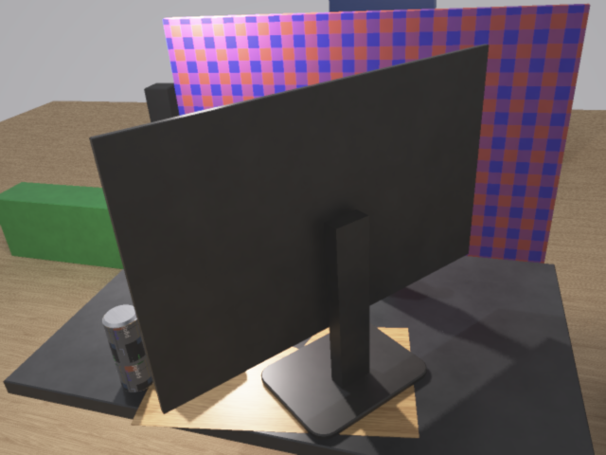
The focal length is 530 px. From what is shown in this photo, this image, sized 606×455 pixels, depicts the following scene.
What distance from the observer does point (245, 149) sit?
570mm

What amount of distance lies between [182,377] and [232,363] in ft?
0.223

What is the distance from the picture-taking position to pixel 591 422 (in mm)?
1754

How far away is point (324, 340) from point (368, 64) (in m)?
0.612

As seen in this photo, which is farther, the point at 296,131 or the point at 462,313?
the point at 462,313

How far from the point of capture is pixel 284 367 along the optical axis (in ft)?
2.730

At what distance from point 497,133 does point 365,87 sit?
0.604m

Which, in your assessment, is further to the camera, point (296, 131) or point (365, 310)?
point (365, 310)

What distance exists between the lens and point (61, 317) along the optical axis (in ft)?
8.085

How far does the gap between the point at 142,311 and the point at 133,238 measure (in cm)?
8.7

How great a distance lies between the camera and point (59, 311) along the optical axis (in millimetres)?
2505

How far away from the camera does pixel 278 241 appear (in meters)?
0.644

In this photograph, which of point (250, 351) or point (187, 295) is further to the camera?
point (250, 351)

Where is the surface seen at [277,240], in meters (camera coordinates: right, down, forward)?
(-0.031, 0.016, 0.642)

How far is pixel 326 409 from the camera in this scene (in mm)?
752

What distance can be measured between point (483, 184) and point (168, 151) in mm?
870

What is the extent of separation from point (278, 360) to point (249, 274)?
0.265 m

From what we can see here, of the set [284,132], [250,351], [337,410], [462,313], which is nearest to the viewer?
[284,132]

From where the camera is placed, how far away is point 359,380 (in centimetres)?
79.7

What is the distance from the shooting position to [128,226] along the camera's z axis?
52.1cm

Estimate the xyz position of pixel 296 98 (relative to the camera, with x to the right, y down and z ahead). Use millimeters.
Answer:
(-7, -143, 585)

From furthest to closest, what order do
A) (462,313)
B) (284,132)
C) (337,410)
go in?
(462,313)
(337,410)
(284,132)

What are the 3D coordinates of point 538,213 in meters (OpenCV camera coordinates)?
(0.532, -0.031, 1.193)
